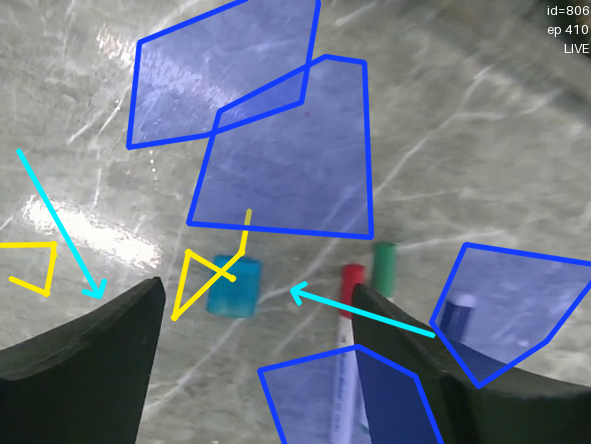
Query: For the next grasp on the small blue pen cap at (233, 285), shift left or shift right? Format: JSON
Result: {"answer": "left"}
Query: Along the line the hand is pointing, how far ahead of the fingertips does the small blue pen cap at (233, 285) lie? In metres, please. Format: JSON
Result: {"answer_m": 0.045}
